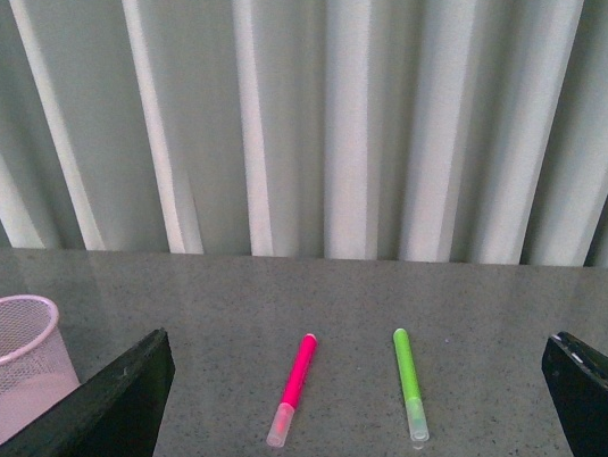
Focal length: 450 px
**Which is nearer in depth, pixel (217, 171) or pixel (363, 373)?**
Pixel (363, 373).

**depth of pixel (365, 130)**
561 mm.

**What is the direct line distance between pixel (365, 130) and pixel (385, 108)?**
42 mm.

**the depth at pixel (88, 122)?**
596 mm.

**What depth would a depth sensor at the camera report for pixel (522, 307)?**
549 mm.

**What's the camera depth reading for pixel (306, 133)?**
611 mm.

